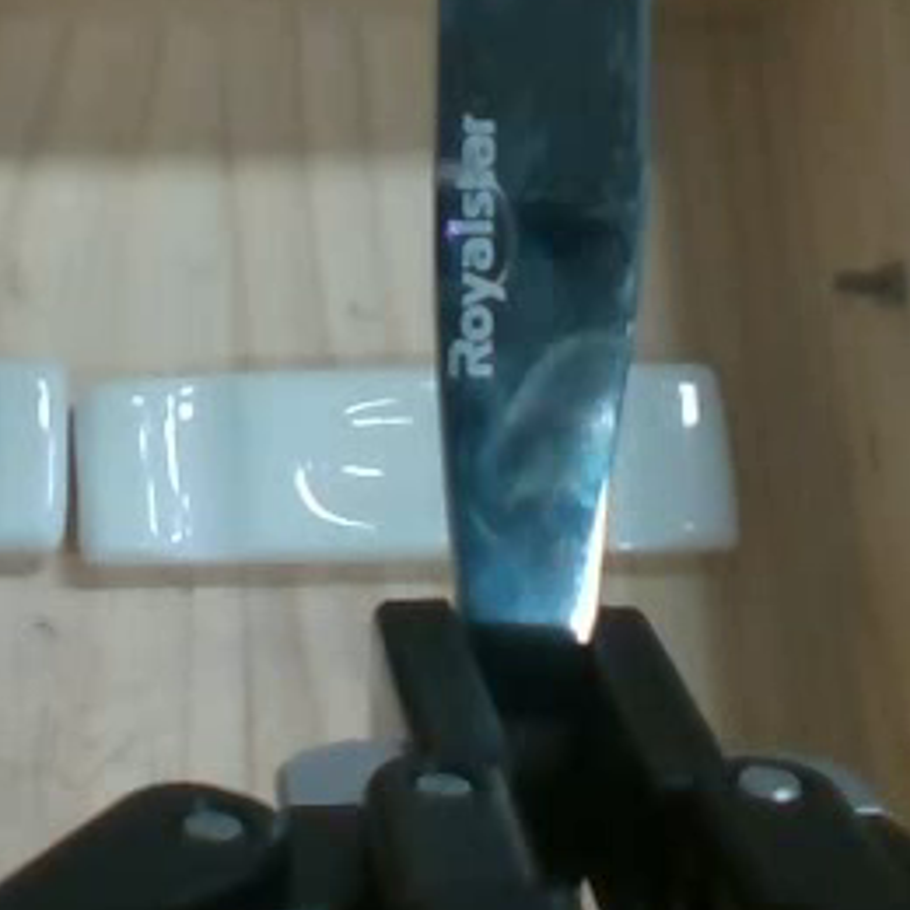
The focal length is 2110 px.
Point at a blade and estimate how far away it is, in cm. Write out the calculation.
Location: (537, 138)
Opposite edges: (439, 71), (645, 71)
Span in the image = 645 − 439 = 206 px
Physical span ≈ 1.7 cm
Distance = focal length × physical span ÷ span in the image = 2110 × 1.7 ÷ 206 = 17.4 cm
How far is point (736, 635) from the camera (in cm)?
37.4
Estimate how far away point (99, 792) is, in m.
0.359
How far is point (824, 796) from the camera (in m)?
0.135
